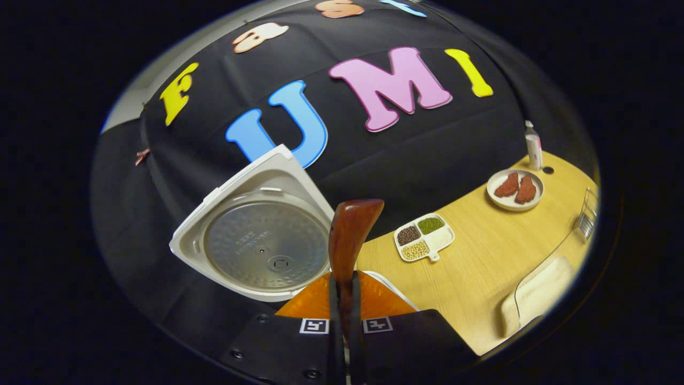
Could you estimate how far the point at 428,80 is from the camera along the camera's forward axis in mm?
397

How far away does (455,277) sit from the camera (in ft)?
0.904

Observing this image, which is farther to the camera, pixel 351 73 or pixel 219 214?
pixel 351 73

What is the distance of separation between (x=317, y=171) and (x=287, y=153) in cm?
38.2

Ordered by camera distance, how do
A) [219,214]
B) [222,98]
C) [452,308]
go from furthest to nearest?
[222,98]
[452,308]
[219,214]

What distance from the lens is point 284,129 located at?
0.474m

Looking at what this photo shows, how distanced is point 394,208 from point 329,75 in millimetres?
563

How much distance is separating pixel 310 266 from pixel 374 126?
462 millimetres

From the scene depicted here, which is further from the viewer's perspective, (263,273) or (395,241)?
(395,241)

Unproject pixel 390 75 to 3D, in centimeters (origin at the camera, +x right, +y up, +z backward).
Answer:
(15.3, 44.1, -40.1)

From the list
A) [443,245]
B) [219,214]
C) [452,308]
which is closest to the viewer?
[219,214]

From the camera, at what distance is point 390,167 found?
532 mm

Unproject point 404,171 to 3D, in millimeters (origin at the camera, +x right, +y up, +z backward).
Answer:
(203, 93, -538)

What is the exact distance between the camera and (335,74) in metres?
0.402

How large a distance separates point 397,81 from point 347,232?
0.567 m

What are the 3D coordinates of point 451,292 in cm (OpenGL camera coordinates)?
(22.5, -22.8, -24.7)

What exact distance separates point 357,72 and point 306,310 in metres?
0.610

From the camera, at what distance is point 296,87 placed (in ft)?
1.366

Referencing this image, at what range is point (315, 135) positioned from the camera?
1.595 feet

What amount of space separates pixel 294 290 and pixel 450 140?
65.8 centimetres

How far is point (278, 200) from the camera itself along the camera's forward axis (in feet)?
0.583

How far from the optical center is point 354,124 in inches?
18.79
